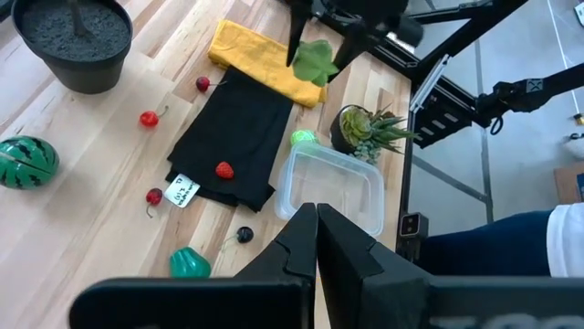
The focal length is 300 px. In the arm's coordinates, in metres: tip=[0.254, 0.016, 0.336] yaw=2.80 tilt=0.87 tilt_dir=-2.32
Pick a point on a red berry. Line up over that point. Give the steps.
Red berry: at (224, 170)
Going straight down, the gripper lands at: (193, 279)
Offset right in the picture ≈ 0.022 m
Offset up in the picture ≈ 0.158 m
Picture right, in the arm's axes = (cos(yaw), sin(yaw)) = (cos(2.80), sin(2.80)) = (-0.942, 0.335)
Picture up, in the arm's axes = (-sin(yaw), cos(yaw)) = (-0.335, -0.942)
Move = offset right × picture right + offset up × picture up = 0.022 × (-0.942, 0.335) + 0.158 × (-0.335, -0.942) = (-0.074, -0.141) m
New position = tip + move = (0.254, 0.016) + (-0.074, -0.141) = (0.180, -0.125) m
Distance to move = √((-0.074)² + (-0.141)²) = 0.159 m
Lined up to begin with (within 0.02 m)? 0.159 ≥ 0.02, so no
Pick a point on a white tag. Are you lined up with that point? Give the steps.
White tag: at (179, 193)
Going straight down, the gripper lands at: (193, 279)
Offset right in the picture ≈ -0.036 m
Offset up in the picture ≈ 0.118 m
Picture right, in the arm's axes = (cos(yaw), sin(yaw)) = (cos(2.80), sin(2.80)) = (-0.942, 0.335)
Picture up, in the arm's axes = (-sin(yaw), cos(yaw)) = (-0.335, -0.942)
Move = offset right × picture right + offset up × picture up = -0.036 × (-0.942, 0.335) + 0.118 × (-0.335, -0.942) = (-0.006, -0.123) m
New position = tip + move = (0.254, 0.016) + (-0.006, -0.123) = (0.248, -0.107) m
Distance to move = √((-0.006)² + (-0.123)²) = 0.123 m
Lined up (within 0.02 m)? 0.123 ≥ 0.02, so no
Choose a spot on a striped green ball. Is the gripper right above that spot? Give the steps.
Striped green ball: at (29, 156)
Going straight down, the gripper lands at: (193, 279)
Offset right in the picture ≈ -0.200 m
Offset up in the picture ≈ 0.119 m
Picture right, in the arm's axes = (cos(yaw), sin(yaw)) = (cos(2.80), sin(2.80)) = (-0.942, 0.335)
Picture up, in the arm's axes = (-sin(yaw), cos(yaw)) = (-0.335, -0.942)
Move = offset right × picture right + offset up × picture up = -0.200 × (-0.942, 0.335) + 0.119 × (-0.335, -0.942) = (0.149, -0.179) m
New position = tip + move = (0.254, 0.016) + (0.149, -0.179) = (0.403, -0.163) m
Distance to move = √(0.149² + (-0.179)²) = 0.233 m
Lined up (within 0.02 m)? 0.233 ≥ 0.02, so no
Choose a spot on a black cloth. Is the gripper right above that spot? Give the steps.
Black cloth: at (234, 133)
Going straight down, the gripper lands at: (193, 279)
Offset right in the picture ≈ 0.035 m
Offset up in the picture ≈ 0.232 m
Picture right, in the arm's axes = (cos(yaw), sin(yaw)) = (cos(2.80), sin(2.80)) = (-0.942, 0.335)
Picture up, in the arm's axes = (-sin(yaw), cos(yaw)) = (-0.335, -0.942)
Move = offset right × picture right + offset up × picture up = 0.035 × (-0.942, 0.335) + 0.232 × (-0.335, -0.942) = (-0.111, -0.207) m
New position = tip + move = (0.254, 0.016) + (-0.111, -0.207) = (0.143, -0.191) m
Distance to move = √((-0.111)² + (-0.207)²) = 0.235 m
Lined up (within 0.02 m)? 0.235 ≥ 0.02, so no
